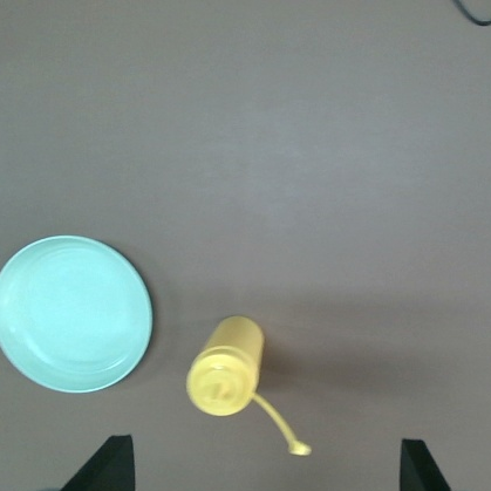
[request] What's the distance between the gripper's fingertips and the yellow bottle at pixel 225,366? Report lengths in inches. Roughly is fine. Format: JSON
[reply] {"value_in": 10}
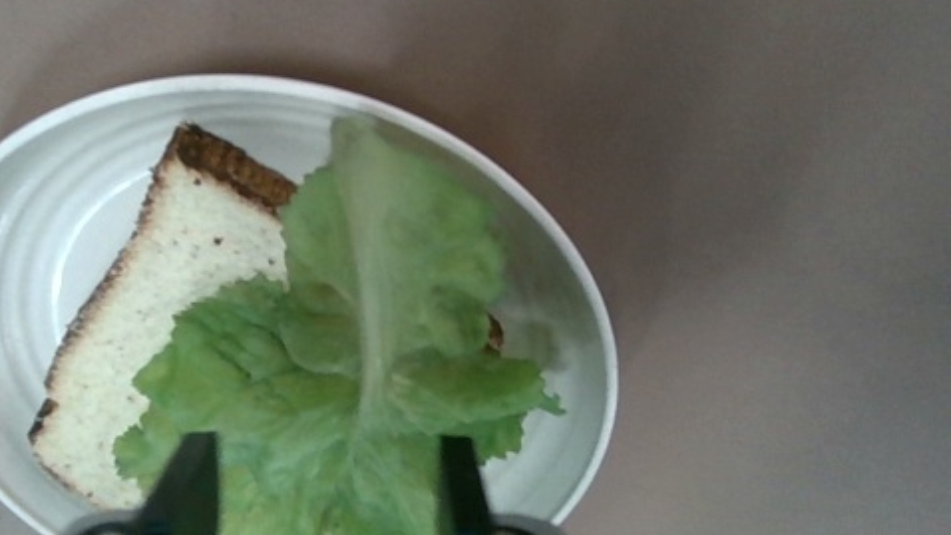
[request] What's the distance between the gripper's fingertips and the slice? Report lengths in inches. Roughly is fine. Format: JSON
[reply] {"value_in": 3}
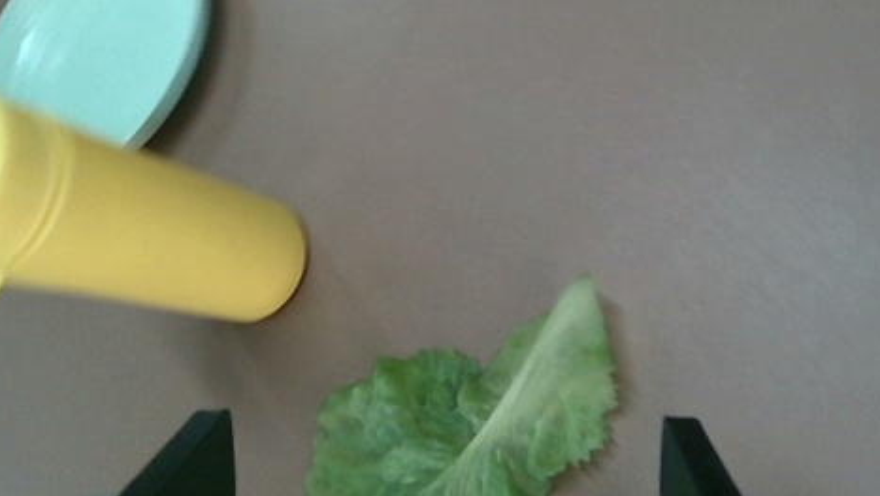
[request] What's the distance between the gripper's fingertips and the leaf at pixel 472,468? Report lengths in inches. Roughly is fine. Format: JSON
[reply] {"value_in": 5}
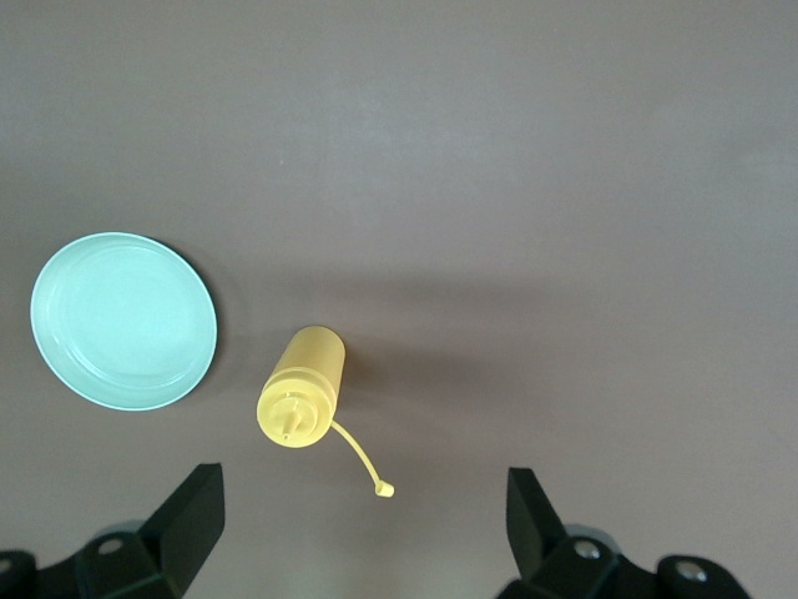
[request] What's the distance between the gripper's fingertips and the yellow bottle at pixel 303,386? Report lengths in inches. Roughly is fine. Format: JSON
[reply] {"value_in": 9}
